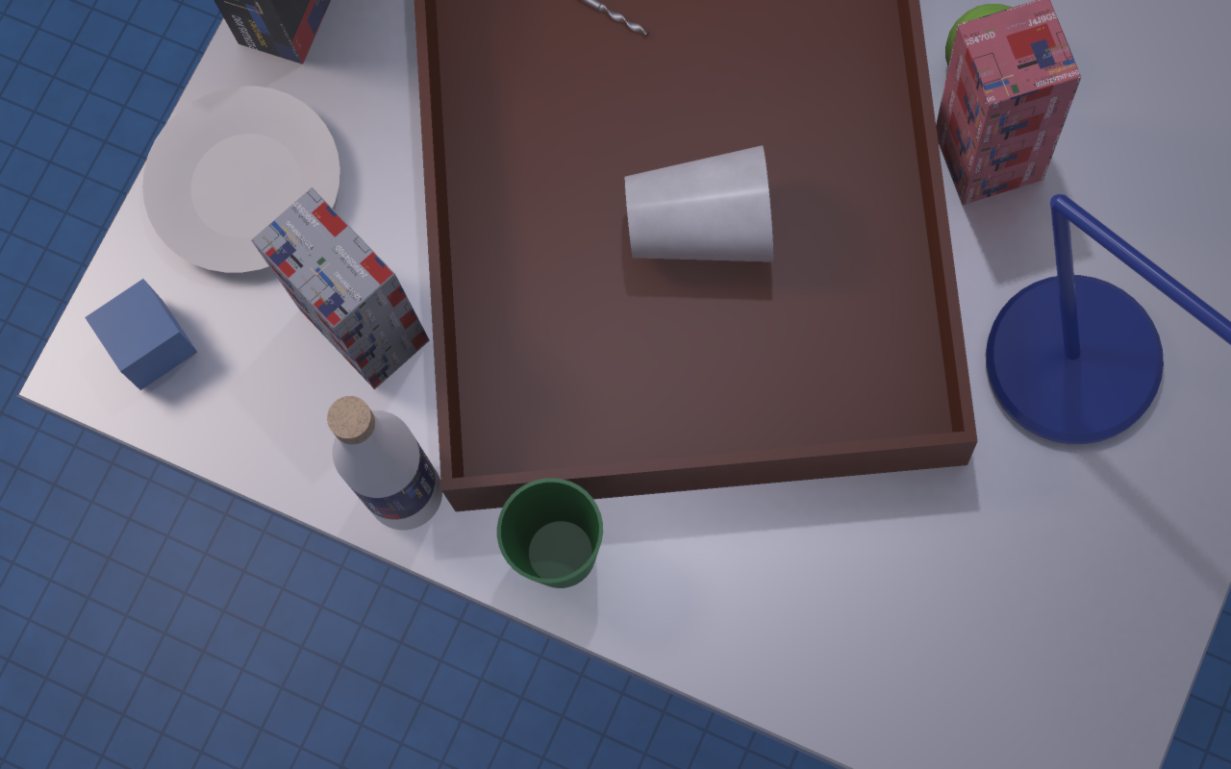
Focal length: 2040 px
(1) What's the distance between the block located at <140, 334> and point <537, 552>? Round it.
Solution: 0.4m
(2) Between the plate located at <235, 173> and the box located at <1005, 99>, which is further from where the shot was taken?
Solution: the plate
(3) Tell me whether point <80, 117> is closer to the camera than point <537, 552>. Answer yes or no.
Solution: no
